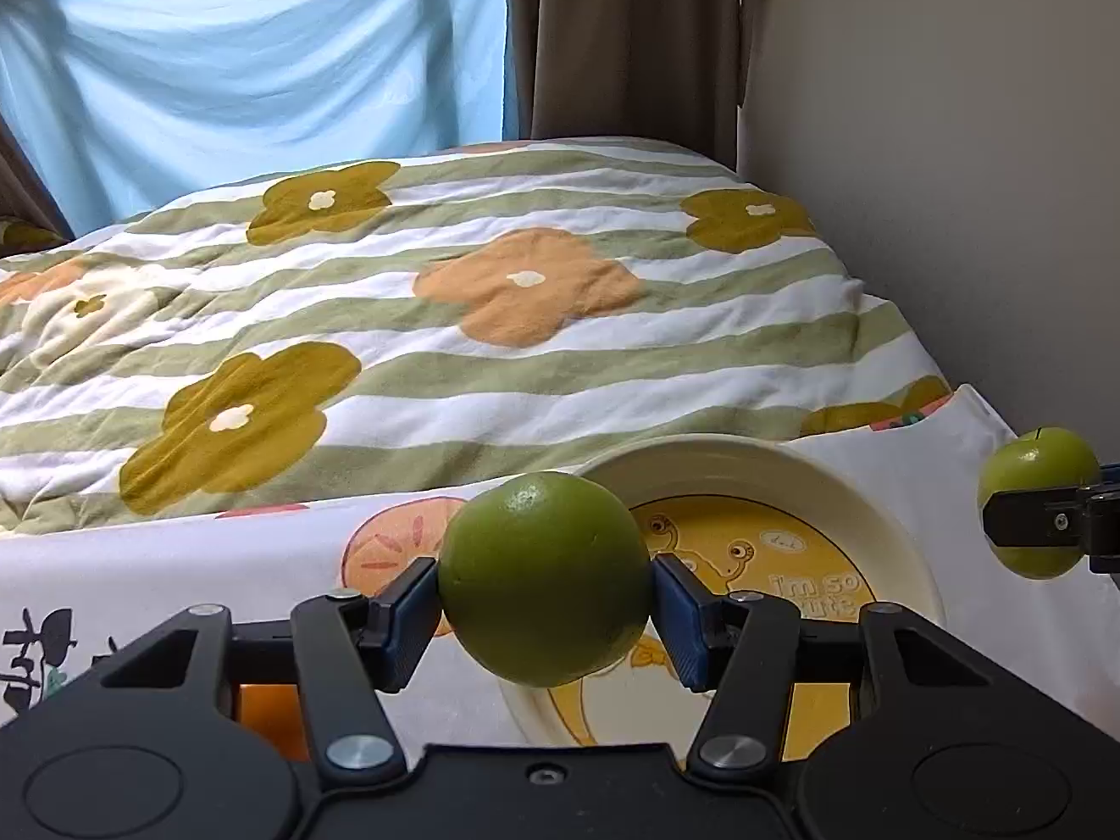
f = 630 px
the green round fruit at pixel x=546, y=567_width = 4.5 cm
depth order the flowered quilt at pixel x=484, y=311 vs the green round fruit at pixel x=546, y=567 - farther = the flowered quilt
